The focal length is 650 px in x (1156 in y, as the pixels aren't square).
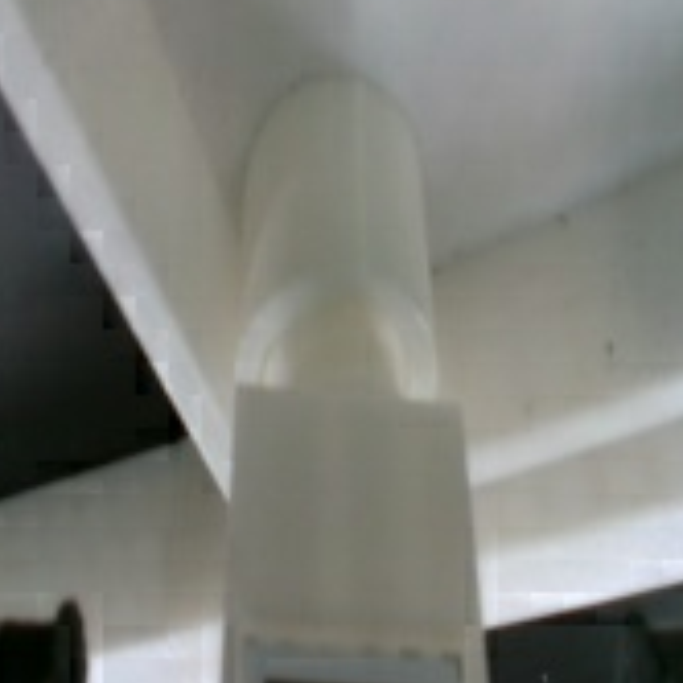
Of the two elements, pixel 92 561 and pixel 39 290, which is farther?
pixel 92 561

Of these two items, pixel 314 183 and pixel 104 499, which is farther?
pixel 104 499

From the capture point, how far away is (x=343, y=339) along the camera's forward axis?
0.088 meters

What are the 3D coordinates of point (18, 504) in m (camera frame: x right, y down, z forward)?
(-0.086, 0.024, 0.170)

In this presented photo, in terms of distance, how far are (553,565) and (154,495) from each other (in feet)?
0.303

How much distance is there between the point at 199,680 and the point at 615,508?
9.4 centimetres

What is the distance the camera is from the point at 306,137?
10.6 centimetres

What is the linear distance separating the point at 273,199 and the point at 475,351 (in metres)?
0.045

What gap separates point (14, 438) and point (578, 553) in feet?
0.433

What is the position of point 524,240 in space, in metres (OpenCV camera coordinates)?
(0.036, -0.011, 0.132)

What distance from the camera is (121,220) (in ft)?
0.291

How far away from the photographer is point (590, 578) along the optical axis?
13.9 cm

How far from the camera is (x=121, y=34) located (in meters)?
0.094

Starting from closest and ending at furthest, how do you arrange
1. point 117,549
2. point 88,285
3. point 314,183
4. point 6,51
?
point 6,51 < point 314,183 < point 88,285 < point 117,549

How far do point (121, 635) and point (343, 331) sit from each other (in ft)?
0.288

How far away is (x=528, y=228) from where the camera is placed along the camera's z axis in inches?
5.16

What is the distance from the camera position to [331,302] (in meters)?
0.089

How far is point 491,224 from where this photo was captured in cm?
13.0

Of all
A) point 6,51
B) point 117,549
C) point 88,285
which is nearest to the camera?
point 6,51

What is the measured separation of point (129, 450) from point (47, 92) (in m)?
0.093

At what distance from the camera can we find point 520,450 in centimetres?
12.0

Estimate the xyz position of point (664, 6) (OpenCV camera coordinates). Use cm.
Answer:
(5.3, -3.1, 11.0)

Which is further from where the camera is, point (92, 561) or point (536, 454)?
point (92, 561)
